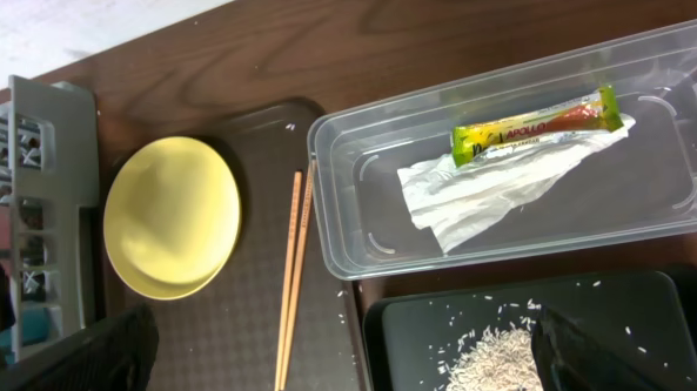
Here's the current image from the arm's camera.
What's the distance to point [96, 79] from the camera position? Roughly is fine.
20 inches
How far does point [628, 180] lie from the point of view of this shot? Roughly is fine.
13 inches
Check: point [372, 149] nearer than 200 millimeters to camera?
no
